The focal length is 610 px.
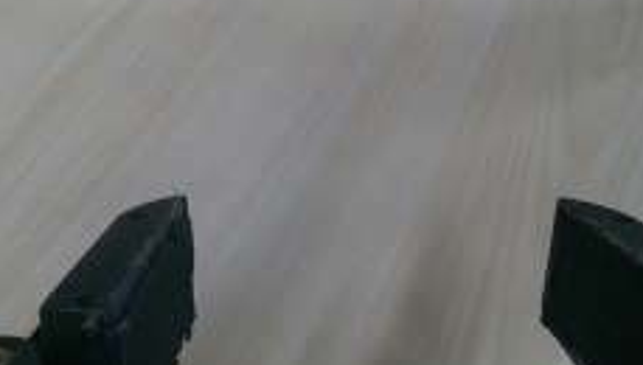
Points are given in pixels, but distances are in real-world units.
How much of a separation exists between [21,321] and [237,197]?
0.062 meters

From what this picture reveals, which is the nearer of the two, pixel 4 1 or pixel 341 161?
pixel 341 161

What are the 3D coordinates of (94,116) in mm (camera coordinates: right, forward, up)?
(-68, 182, 20)

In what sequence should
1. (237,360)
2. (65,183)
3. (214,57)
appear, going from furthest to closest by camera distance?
1. (214,57)
2. (65,183)
3. (237,360)

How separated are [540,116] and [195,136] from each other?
106mm

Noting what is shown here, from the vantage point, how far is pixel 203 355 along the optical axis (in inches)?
5.57

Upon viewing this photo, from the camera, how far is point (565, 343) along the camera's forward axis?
0.314 ft

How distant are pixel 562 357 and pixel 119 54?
0.158 meters

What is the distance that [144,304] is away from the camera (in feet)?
0.246

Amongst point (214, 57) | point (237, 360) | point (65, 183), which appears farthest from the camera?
point (214, 57)

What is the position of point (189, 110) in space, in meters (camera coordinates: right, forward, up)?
(-0.040, 0.185, 0.022)

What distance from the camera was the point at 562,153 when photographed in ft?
0.596

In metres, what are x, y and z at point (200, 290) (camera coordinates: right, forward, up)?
(-0.030, 0.151, -0.027)

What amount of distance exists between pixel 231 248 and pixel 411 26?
0.339 ft

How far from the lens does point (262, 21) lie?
21.0 centimetres

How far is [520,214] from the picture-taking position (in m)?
0.168

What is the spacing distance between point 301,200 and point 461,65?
2.95 inches

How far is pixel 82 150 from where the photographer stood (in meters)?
0.175

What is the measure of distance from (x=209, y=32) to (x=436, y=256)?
107 mm

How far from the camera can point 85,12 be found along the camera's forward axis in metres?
0.209

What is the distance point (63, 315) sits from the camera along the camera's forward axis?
0.067m

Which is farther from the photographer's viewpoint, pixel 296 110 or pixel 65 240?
pixel 296 110
